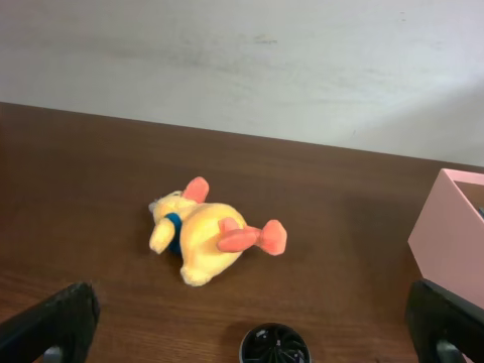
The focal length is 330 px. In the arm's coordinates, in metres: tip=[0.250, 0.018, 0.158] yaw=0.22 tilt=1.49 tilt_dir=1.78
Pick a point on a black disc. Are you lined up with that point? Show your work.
Black disc: pixel (274, 344)
Going straight down, the gripper lands: below the image
Error right in the image ~ 0.033 m
Error up in the image ~ 0.082 m
Image right, in the arm's axes = (cos(yaw), sin(yaw)) = (cos(0.22), sin(0.22)) = (0.976, 0.218)
Image up, in the arm's axes = (-sin(yaw), cos(yaw)) = (-0.218, 0.976)
Move = error right * image right + error up * image up = 0.033 * (0.976, 0.218) + 0.082 * (-0.218, 0.976) = (0.014, 0.087) m
Goal = tip + move = (0.250, 0.018) + (0.014, 0.087) = (0.264, 0.105) m
Length of the move = sqrt(0.014**2 + 0.087**2) = 0.088 m
Lined up (within 0.02 m)? 0.088 >= 0.02, so no
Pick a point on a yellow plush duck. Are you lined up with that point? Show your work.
Yellow plush duck: pixel (203, 230)
Going straight down, the gripper lands: below the image
Error right in the image ~ -0.033 m
Error up in the image ~ 0.169 m
Image right, in the arm's axes = (cos(yaw), sin(yaw)) = (cos(0.22), sin(0.22)) = (0.976, 0.218)
Image up, in the arm's axes = (-sin(yaw), cos(yaw)) = (-0.218, 0.976)
Move = error right * image right + error up * image up = -0.033 * (0.976, 0.218) + 0.169 * (-0.218, 0.976) = (-0.069, 0.158) m
Goal = tip + move = (0.250, 0.018) + (-0.069, 0.158) = (0.181, 0.176) m
Length of the move = sqrt((-0.069)**2 + 0.158**2) = 0.172 m
Lined up (within 0.02 m)? 0.172 >= 0.02, so no
